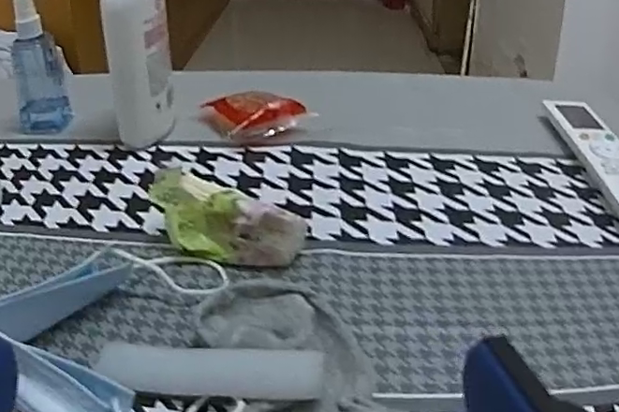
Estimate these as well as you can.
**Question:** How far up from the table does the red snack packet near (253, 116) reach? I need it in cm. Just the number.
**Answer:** 2.9

